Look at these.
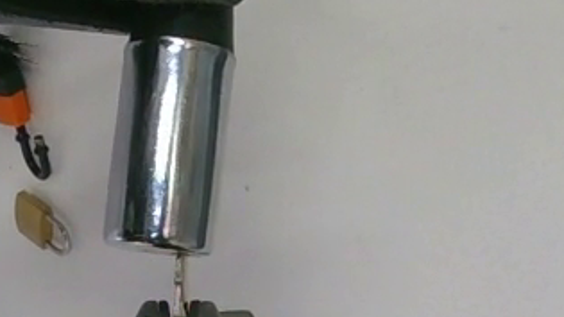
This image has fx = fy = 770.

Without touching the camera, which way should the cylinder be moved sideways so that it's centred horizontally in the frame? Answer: Right
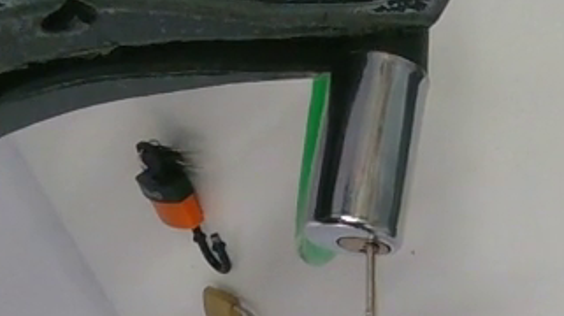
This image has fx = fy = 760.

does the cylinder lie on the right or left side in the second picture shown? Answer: Right
